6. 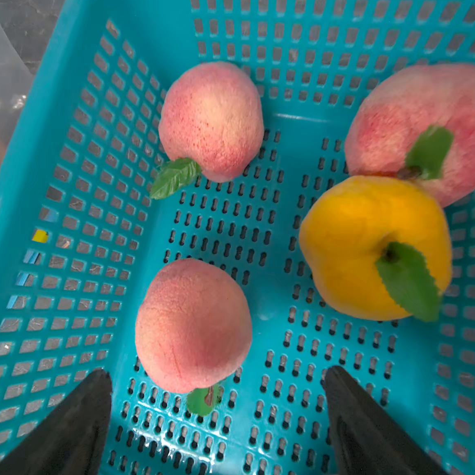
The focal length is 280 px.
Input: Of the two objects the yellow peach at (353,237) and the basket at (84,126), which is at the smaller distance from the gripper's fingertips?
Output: yellow peach
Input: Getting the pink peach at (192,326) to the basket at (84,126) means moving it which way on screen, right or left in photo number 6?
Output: left
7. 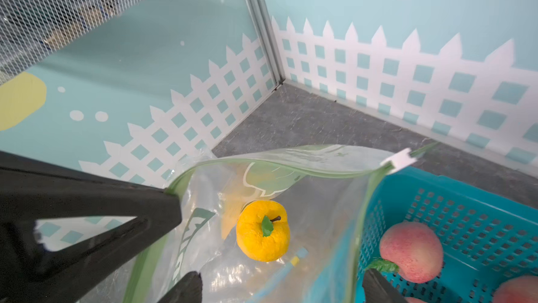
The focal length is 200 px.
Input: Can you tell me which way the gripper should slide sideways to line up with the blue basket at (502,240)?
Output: right
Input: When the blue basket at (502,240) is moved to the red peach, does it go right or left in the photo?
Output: left
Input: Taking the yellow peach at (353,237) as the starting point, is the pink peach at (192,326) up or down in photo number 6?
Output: down
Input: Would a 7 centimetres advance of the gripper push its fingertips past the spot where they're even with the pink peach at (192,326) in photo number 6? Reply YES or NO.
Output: YES
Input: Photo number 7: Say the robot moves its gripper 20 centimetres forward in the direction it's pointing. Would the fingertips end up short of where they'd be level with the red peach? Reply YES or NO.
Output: NO
